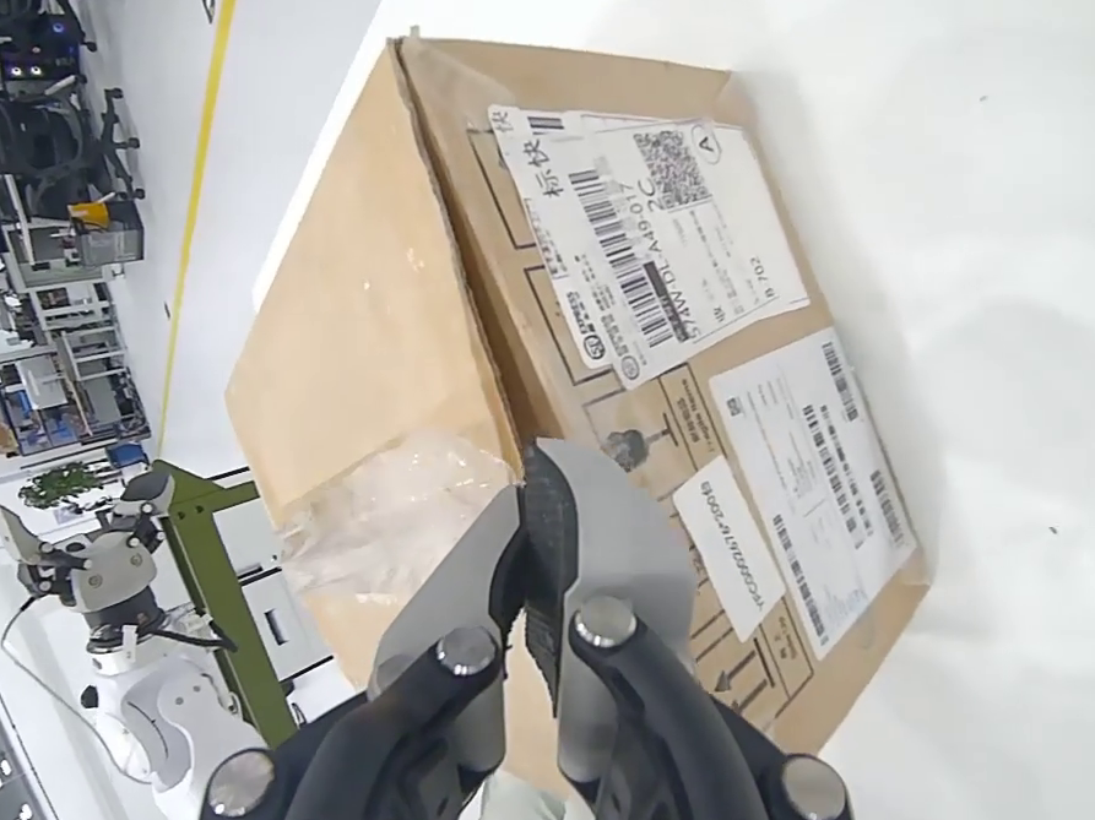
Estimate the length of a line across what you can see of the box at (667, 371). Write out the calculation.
Actual span ≈ 24.9 cm
Edge pixels: (305, 211), (889, 469)
Span in pixels = √((889 − 305)² + (469 − 211)²) = 638 px
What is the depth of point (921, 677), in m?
0.271
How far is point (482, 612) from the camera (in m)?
0.094
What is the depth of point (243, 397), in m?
0.339
